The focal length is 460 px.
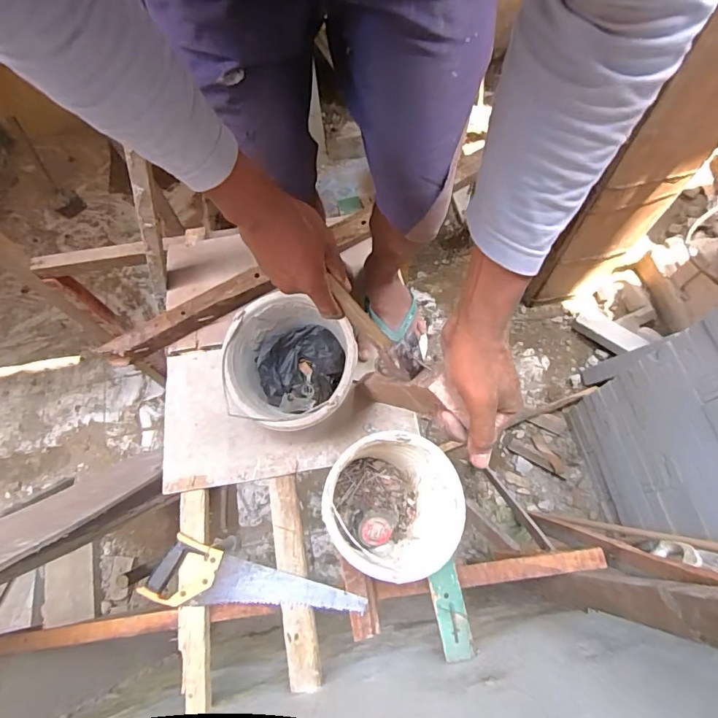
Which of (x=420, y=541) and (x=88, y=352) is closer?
(x=420, y=541)

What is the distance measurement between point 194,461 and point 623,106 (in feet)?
2.998

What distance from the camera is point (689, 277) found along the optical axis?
6.721ft

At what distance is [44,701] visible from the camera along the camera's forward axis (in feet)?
3.404

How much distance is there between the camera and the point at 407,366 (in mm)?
470

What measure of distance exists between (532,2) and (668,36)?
81 mm

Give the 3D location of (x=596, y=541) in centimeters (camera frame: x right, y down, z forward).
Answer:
(58.7, 45.0, 113.0)

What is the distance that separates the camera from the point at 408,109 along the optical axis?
1.653 ft

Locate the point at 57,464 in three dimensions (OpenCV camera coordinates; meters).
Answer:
(-1.407, 0.492, 2.133)

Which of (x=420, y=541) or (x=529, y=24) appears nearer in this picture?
(x=529, y=24)

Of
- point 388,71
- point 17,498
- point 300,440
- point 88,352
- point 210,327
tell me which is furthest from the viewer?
point 88,352

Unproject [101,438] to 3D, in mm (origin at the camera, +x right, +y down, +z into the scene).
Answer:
(-1218, 378, 2166)

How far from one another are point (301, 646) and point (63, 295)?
1.142m

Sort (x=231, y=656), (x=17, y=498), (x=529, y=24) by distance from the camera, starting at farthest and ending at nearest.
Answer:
(x=17, y=498)
(x=231, y=656)
(x=529, y=24)

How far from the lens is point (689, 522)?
1399 millimetres

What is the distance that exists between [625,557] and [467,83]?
0.907m

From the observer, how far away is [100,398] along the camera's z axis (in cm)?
224.8

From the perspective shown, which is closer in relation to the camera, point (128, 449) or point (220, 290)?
point (220, 290)

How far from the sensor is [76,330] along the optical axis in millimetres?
2419

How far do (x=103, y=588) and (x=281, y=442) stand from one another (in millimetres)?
1486

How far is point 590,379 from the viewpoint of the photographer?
2.105 meters

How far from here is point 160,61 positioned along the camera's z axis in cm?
32.7

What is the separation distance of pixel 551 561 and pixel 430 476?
0.983 ft
